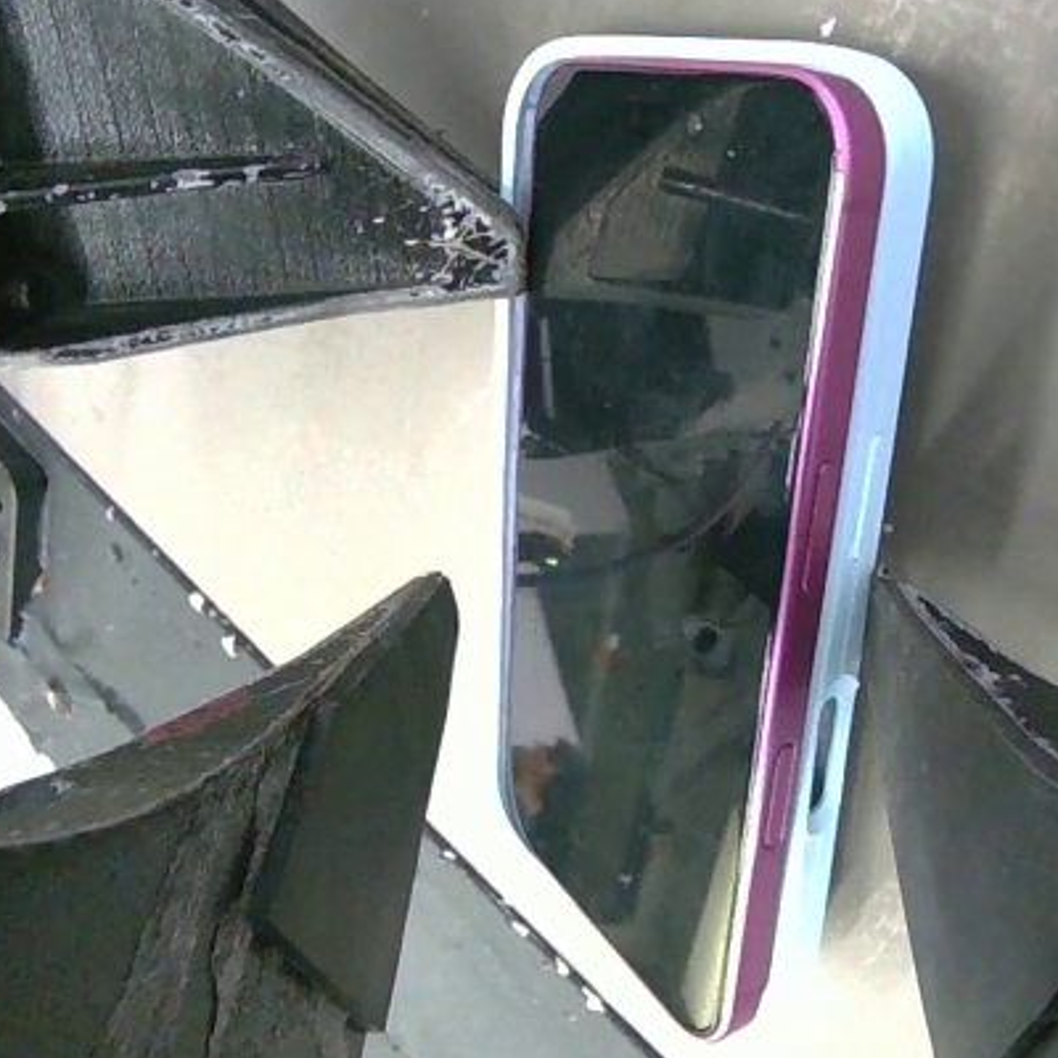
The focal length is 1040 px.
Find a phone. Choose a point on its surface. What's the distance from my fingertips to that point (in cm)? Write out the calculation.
Where the fingertips would meet: at (658, 599), depth ≈ 14.9 cm
Phone: at (718, 197), depth ≈ 14.0 cm
Ahead = object depth − fingertip depth = 14.0 − 14.9 = -0.9 cm
Right of the fingertips ≈ 0.8 cm
Down from the fingertips ≈ -5.5 cm
Distance = √(ahead² + right² + down²) = √((-0.9)² + 0.8² + (-5.5)²) = 5.6 cm
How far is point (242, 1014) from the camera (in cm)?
7.5
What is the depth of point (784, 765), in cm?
14.8
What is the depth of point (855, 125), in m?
0.125
